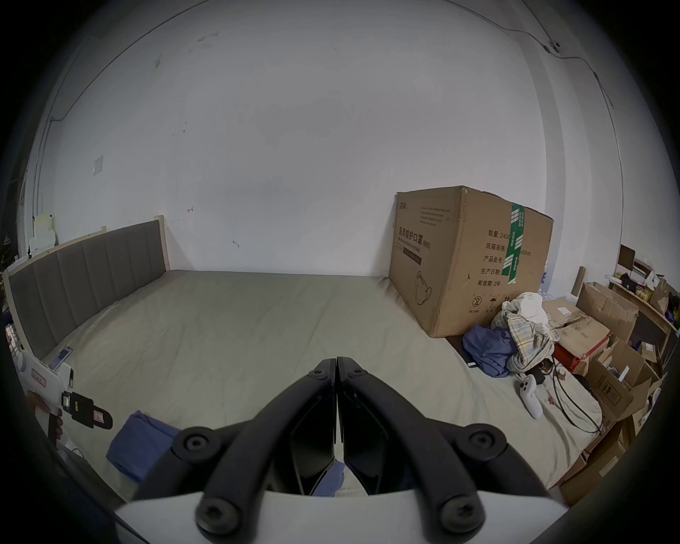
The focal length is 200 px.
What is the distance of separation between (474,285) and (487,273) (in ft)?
0.20

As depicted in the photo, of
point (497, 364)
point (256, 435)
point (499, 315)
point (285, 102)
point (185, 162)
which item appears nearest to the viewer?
point (256, 435)

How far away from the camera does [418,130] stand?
917 millimetres

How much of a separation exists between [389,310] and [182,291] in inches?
39.04

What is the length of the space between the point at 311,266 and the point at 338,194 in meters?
0.44

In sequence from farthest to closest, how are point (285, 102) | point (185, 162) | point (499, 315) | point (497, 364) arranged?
point (185, 162), point (285, 102), point (499, 315), point (497, 364)

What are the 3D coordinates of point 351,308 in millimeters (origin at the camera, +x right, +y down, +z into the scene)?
(44, 143, 799)

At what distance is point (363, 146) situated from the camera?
3.130ft

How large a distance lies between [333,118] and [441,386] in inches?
49.56

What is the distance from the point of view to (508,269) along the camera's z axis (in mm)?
545

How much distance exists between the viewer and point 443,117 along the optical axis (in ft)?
2.88

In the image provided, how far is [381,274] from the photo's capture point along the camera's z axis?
3.965ft

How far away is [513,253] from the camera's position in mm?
527

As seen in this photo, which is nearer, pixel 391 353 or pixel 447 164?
pixel 391 353

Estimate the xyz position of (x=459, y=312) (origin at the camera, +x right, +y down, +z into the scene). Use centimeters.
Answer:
(40.3, 13.3, 59.4)

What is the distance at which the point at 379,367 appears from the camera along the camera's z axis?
0.49m

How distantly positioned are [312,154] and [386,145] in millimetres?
411

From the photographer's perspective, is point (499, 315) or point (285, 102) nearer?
point (499, 315)

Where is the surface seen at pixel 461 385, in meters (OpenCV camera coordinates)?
(0.316, 0.294, 0.408)

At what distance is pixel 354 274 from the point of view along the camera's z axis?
1.20 m

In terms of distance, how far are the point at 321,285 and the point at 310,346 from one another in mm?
472

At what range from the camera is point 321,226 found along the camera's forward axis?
1.09m
